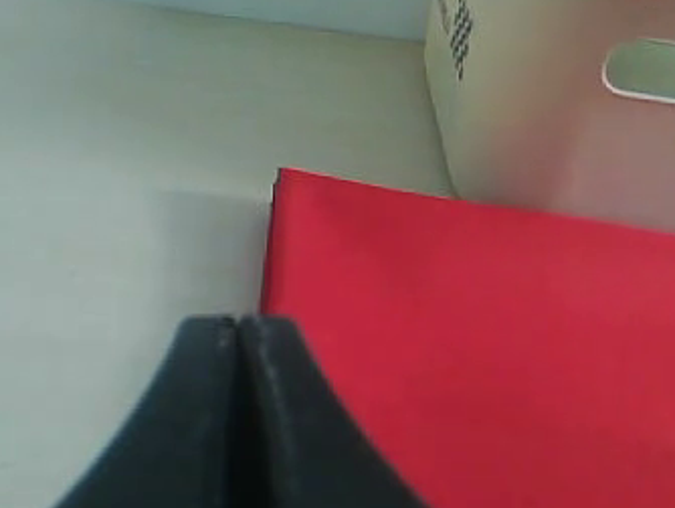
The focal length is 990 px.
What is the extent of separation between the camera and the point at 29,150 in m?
0.496

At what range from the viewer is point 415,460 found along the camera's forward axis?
37.3cm

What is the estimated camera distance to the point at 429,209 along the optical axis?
0.490 metres

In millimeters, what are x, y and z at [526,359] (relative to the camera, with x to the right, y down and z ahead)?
(76, 41, 424)

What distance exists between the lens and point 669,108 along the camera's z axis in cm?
44.9

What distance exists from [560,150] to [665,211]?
0.199 ft

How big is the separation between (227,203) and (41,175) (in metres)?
0.094

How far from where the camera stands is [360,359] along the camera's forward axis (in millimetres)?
407

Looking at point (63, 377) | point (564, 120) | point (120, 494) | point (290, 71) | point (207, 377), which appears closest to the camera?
point (120, 494)

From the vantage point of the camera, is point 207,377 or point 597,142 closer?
point 207,377

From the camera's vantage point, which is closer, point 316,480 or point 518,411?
point 316,480

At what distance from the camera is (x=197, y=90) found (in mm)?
580

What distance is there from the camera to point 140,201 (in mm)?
478

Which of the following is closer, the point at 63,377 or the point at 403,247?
the point at 63,377

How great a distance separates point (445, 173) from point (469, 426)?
19.2 cm

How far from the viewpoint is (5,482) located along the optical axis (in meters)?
0.337

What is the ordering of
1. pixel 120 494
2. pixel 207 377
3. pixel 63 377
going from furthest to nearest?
pixel 63 377
pixel 207 377
pixel 120 494

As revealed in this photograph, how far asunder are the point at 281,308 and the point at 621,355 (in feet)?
0.463

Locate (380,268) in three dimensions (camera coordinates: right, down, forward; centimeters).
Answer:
(1.9, 0.6, 45.3)

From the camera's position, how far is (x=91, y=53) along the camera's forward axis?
1.951 ft

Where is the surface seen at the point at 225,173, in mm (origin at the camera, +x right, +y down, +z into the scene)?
(-58, -41, 512)

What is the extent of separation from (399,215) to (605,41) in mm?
123

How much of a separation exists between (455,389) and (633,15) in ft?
0.556
